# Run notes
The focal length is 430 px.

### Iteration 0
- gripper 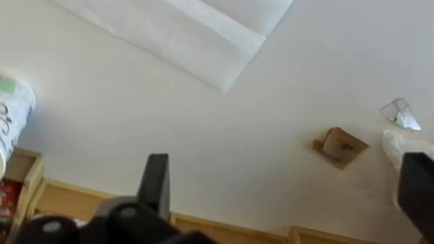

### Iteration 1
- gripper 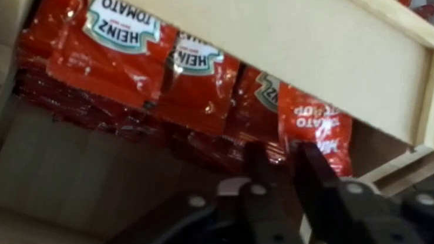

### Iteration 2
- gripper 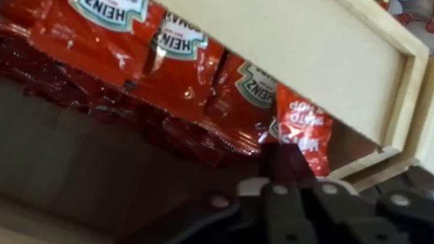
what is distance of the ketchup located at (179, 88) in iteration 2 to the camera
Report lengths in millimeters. 156 millimeters.

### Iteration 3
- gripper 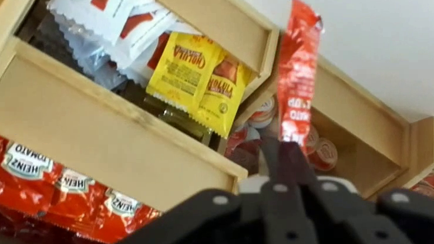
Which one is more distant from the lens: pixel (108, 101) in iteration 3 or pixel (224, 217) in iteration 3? Pixel (108, 101) in iteration 3.
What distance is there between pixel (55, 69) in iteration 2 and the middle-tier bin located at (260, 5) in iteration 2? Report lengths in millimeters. 95 millimeters.
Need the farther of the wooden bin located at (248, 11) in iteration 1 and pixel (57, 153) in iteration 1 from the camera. Pixel (57, 153) in iteration 1.
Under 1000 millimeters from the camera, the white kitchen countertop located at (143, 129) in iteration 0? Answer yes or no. Yes.
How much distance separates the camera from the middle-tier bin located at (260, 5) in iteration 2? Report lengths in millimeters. 140 millimeters.
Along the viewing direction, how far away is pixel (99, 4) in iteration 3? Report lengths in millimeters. 248 millimeters.
